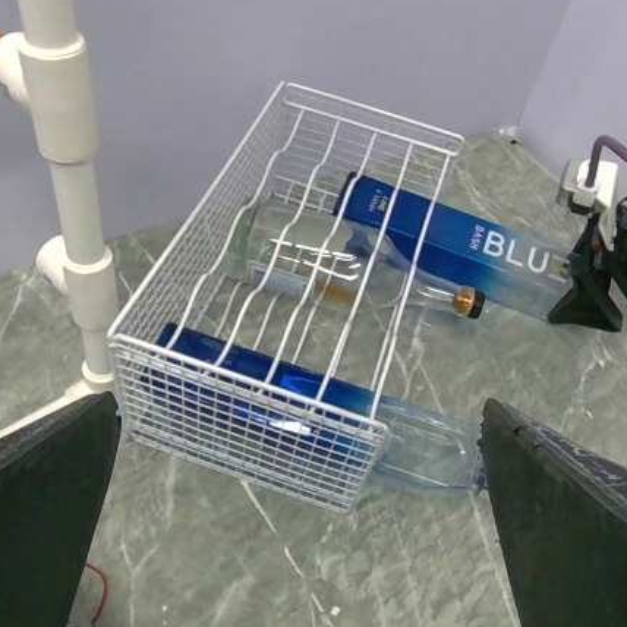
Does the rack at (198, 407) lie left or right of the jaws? left
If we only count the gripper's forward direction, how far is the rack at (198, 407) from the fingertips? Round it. 18 cm
